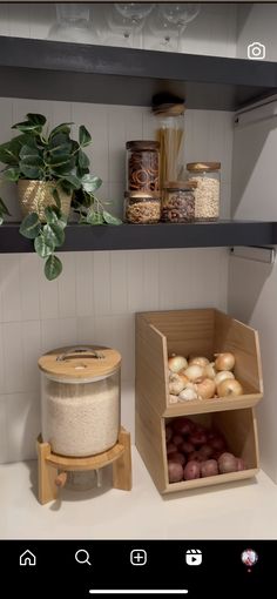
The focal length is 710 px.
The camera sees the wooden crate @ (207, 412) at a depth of 1.86 meters.
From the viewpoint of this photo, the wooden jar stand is 1.63 meters away.
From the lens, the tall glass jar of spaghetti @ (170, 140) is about 1.78 meters away.
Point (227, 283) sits 1.98 meters from the camera.
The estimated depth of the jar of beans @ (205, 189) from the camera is 1.71 meters.
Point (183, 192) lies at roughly 1.67 meters from the camera.
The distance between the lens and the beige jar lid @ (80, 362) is 1.68 meters.
